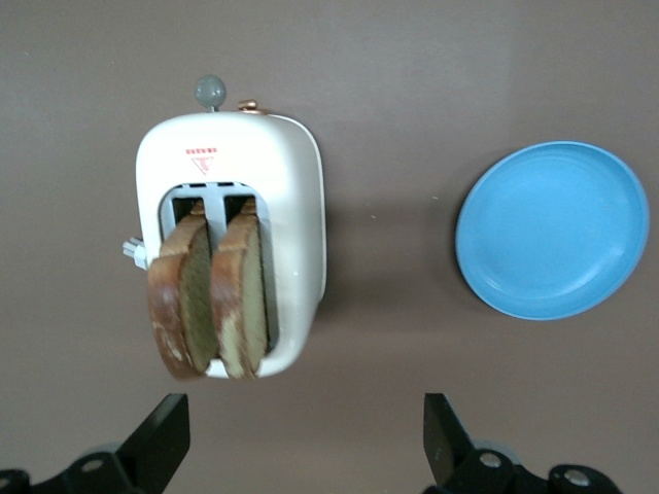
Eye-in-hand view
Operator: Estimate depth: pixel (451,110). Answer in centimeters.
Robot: 42.4cm or so.
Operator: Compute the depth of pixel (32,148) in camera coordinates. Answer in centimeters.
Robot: It's about 46.7cm away.
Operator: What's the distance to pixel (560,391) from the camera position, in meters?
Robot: Around 0.505m.
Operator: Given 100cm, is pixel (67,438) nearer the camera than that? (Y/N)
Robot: Y
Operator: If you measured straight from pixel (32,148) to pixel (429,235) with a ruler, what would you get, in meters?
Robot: Best guess: 0.479m.
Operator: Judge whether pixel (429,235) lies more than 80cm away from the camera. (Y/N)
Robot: N
